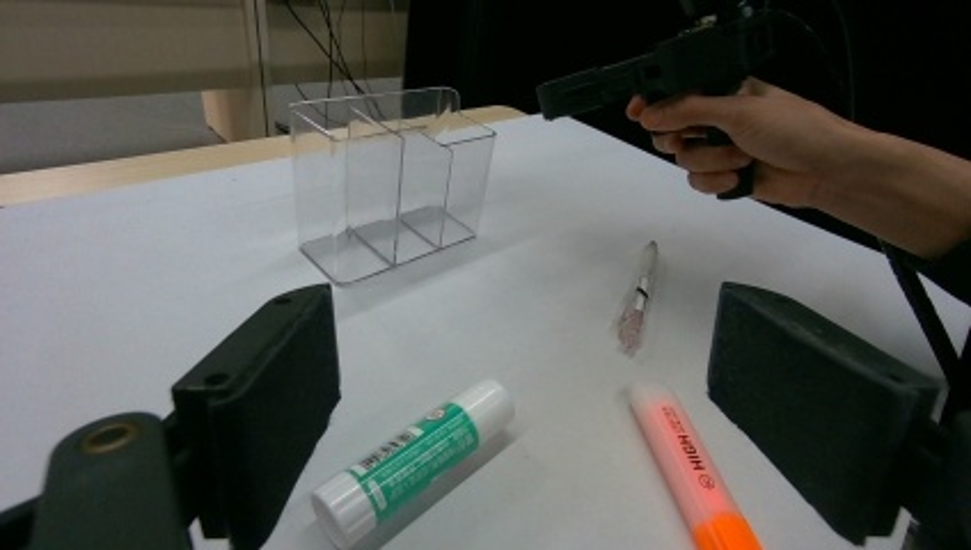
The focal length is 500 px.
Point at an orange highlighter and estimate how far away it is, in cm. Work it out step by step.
Pixel: (692, 470)
Opposite edges: (667, 485), (709, 461)
Span in the image = sqrt((709 - 667)^2 + (485 - 461)^2) = 48 px
Actual span: about 2.3 cm
Depth = focal length * actual span / span in the image = 500 * 2.3 / 48 = 24.0 cm
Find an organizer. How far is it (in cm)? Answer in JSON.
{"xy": [390, 179], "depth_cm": 30.2}
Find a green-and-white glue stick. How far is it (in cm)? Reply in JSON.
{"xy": [415, 459], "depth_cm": 20.6}
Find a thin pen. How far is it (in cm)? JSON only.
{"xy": [637, 296], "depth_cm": 35.7}
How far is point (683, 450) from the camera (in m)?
0.24
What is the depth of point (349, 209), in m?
0.29
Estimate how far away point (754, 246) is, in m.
0.47
